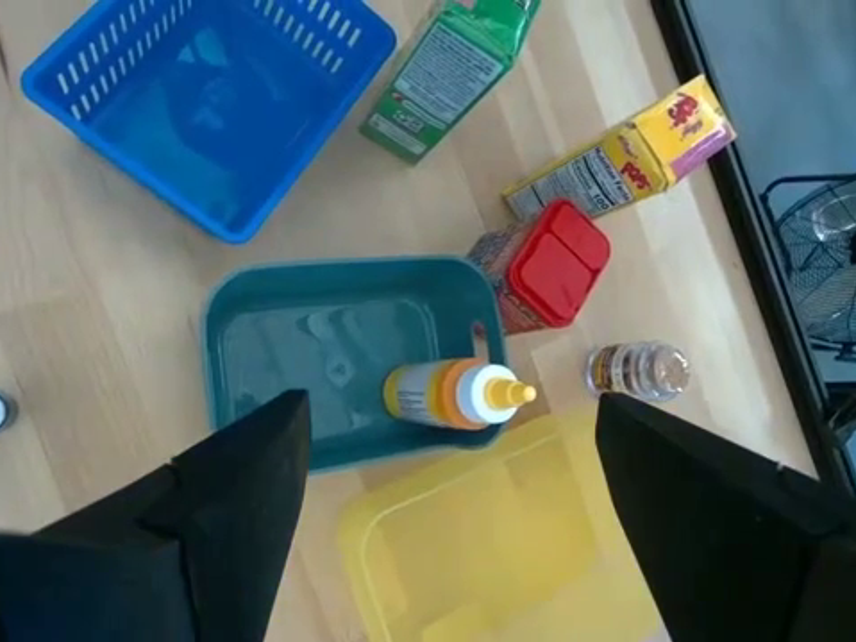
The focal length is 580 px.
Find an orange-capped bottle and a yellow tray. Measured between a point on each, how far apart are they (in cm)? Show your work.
Orange-capped bottle: pixel (453, 394), depth ≈ 27.5 cm
Yellow tray: pixel (483, 535), depth ≈ 36.5 cm
Difference across the image ≈ 10.4 cm
Depth difference = 36.5 - 27.5 = 9.0 cm
Distance = √(difference across the image² + depth difference²) = √(10.4² + 9.0²) = 13.8 cm
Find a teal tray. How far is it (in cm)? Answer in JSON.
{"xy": [301, 358], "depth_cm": 32.9}
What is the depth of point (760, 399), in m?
0.485
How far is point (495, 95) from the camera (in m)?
0.413
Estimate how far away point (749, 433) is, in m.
0.476
